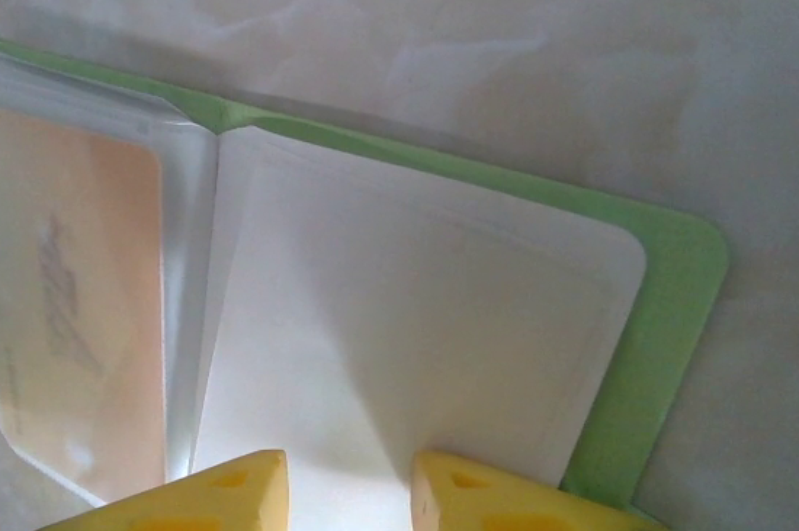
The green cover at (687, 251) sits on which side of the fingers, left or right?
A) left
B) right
B) right
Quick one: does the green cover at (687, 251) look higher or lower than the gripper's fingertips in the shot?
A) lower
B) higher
B) higher
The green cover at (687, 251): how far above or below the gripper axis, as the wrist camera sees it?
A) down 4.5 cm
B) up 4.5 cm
B) up 4.5 cm
